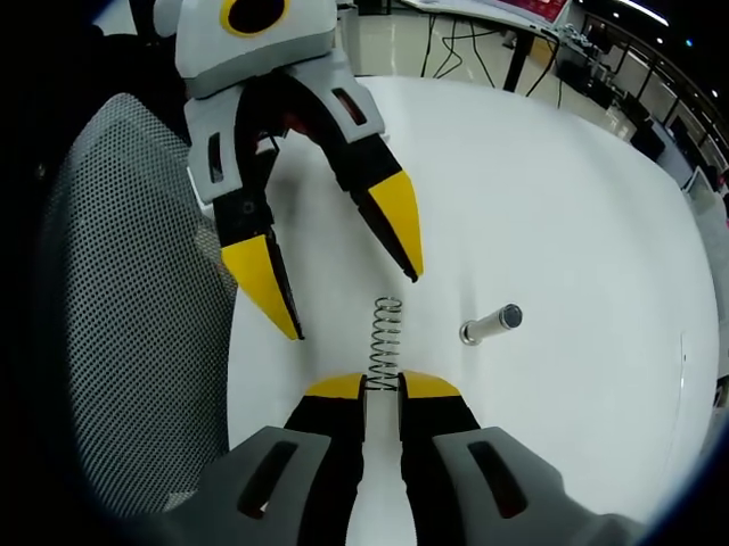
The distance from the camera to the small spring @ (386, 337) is 14.9 cm.
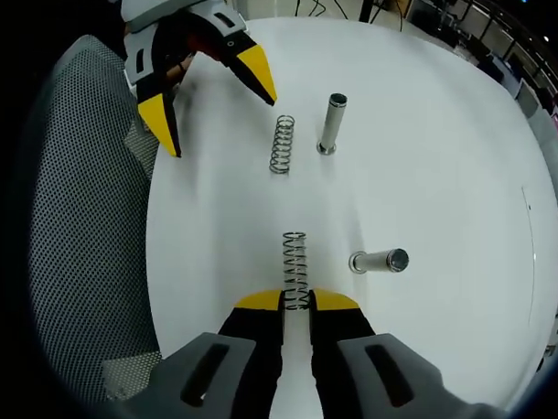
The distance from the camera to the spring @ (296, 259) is 13.4 cm.
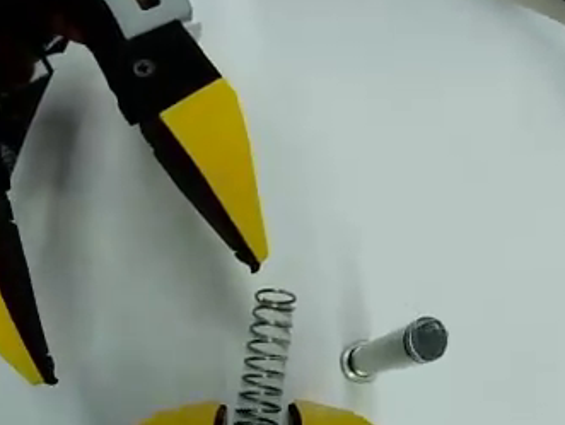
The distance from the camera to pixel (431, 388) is 12.3 cm.
